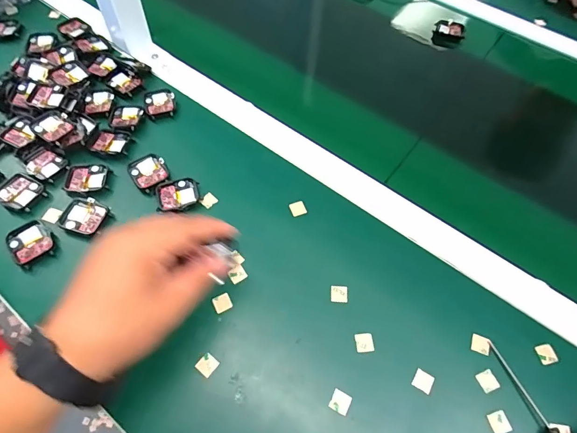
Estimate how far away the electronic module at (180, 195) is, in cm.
40.2
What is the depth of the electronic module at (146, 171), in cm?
41.3
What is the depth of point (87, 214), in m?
0.378
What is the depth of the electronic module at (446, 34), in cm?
59.8
